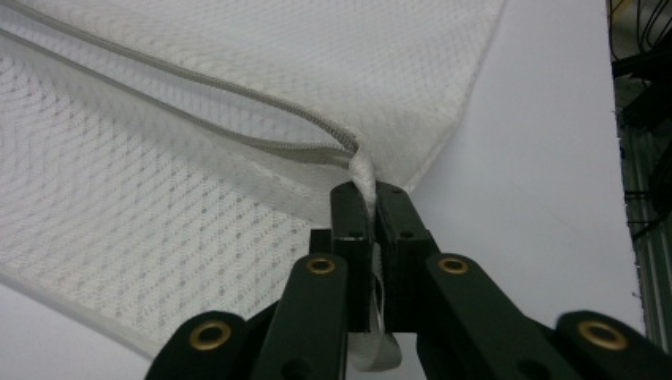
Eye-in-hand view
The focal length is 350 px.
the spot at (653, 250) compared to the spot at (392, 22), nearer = The spot at (392, 22)
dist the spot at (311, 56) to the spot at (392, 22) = 6.8 centimetres
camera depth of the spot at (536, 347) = 5.0 centimetres
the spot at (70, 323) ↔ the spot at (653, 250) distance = 125.6 centimetres
